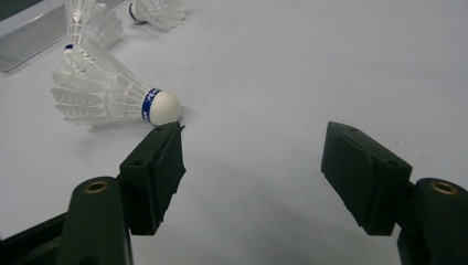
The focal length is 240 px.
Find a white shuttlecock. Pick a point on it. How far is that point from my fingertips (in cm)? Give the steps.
Where the fingertips would meet: pixel (252, 150), depth ~ 11.2 cm
White shuttlecock: pixel (158, 12), depth ~ 31.3 cm
Ahead = object depth - fingertip depth = 31.3 - 11.2 = 20.1 cm
Right of the fingertips ~ -10.7 cm
Down from the fingertips ~ -16.7 cm
Distance = sqrt(ahead**2 + right**2 + down**2) = sqrt(20.1**2 + (-10.7)**2 + (-16.7)**2) = 28.2 cm
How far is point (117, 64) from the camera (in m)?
0.173
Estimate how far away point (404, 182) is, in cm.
6.9
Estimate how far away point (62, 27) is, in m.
0.371
